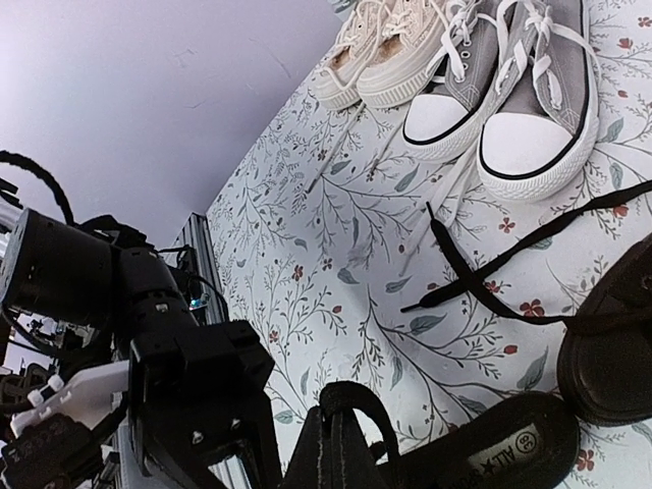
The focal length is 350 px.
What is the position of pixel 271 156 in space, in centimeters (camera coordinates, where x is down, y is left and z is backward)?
(-14.3, 9.4, -56.2)

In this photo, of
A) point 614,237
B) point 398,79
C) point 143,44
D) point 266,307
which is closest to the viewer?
point 614,237

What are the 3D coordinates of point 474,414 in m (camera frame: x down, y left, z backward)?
(0.115, -0.098, -0.199)

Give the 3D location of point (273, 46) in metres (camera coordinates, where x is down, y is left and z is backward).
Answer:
(-0.389, 0.108, -0.609)

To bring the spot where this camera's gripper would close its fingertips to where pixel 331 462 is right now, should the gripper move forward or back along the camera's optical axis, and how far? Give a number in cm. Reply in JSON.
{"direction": "back", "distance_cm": 2.6}

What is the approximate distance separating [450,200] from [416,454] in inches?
7.86

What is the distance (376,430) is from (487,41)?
1.130 ft

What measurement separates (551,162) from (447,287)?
0.117 meters

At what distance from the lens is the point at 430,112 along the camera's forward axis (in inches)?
10.82

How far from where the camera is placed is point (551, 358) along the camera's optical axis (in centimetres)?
17.8

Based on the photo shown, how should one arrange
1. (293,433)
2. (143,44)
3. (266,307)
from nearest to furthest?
1. (293,433)
2. (266,307)
3. (143,44)

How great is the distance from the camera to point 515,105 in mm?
208

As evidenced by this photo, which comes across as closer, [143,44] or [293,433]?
[293,433]

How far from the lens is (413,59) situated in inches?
12.73

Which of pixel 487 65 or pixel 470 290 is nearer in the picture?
pixel 470 290

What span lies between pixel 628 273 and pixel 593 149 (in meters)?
0.114

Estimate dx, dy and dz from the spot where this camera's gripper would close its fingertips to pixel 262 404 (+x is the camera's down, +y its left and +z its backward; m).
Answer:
(0.029, 0.034, -0.066)

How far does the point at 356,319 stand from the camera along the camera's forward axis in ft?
1.004

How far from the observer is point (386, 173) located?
0.350m

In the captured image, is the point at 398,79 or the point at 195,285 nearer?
the point at 398,79

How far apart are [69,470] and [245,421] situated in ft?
0.290

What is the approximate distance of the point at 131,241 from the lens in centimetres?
23.4

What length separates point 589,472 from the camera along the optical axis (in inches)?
5.11

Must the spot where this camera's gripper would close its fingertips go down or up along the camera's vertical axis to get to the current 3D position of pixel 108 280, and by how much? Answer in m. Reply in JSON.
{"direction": "up", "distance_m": 0.031}

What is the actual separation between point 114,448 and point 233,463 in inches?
22.67

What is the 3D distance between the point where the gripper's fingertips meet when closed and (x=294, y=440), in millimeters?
248

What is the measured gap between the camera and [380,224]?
330mm
